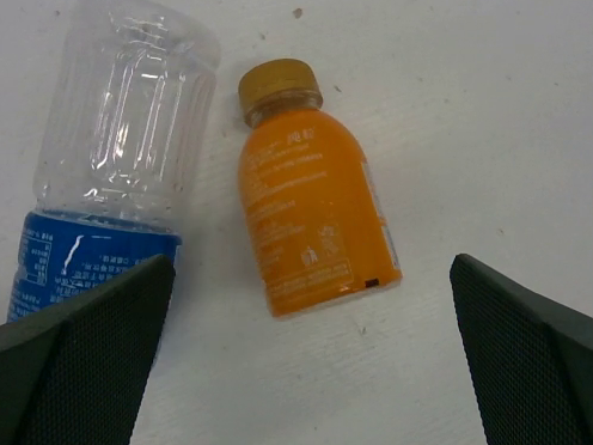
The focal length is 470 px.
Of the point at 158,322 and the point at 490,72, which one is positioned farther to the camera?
the point at 490,72

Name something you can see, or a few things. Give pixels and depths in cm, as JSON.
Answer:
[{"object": "orange bottle", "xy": [312, 207], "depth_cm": 19.2}]

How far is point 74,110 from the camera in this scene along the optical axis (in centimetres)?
19.4

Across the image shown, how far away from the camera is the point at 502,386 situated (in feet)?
0.343

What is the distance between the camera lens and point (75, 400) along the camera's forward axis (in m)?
0.097

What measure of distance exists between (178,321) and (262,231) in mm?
84

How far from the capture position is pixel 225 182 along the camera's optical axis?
253mm

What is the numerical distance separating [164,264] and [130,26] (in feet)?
0.357

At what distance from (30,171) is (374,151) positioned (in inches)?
7.07

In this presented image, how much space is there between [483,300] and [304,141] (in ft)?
0.356

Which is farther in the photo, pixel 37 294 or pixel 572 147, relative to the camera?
pixel 572 147

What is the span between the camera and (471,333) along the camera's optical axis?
125 mm

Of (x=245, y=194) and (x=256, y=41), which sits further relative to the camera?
(x=256, y=41)

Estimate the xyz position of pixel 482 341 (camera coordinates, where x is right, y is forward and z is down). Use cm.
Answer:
(4.8, 11.7, 3.1)

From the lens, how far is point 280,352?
0.259 m

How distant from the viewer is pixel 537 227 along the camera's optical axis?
0.275 meters

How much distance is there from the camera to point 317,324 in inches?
10.27

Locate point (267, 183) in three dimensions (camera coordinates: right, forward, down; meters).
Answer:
(-0.012, 0.200, -0.017)
